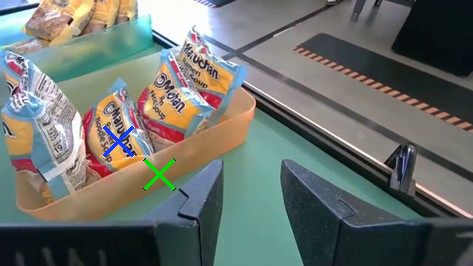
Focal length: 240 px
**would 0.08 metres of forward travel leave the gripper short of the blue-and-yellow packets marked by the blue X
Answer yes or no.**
Yes

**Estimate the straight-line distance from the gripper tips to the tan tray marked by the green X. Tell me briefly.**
It's 0.181 metres.

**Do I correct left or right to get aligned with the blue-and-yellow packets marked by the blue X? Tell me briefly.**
Going by the photo, left.

